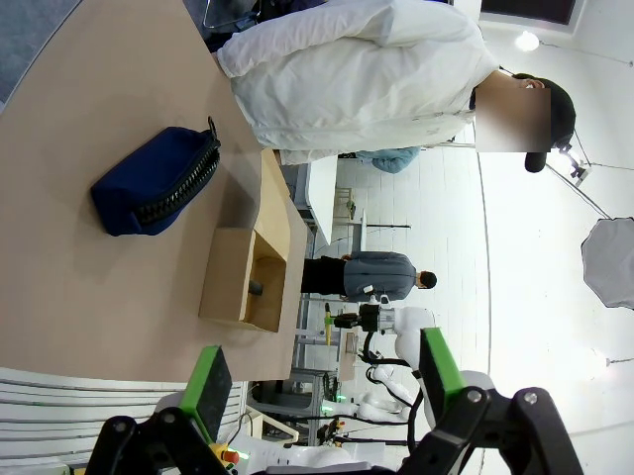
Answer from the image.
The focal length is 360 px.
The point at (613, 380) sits 3.23 m from the camera.
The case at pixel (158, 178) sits 0.41 m from the camera.
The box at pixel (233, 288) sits 0.65 m from the camera.
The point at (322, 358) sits 3.86 m from the camera.
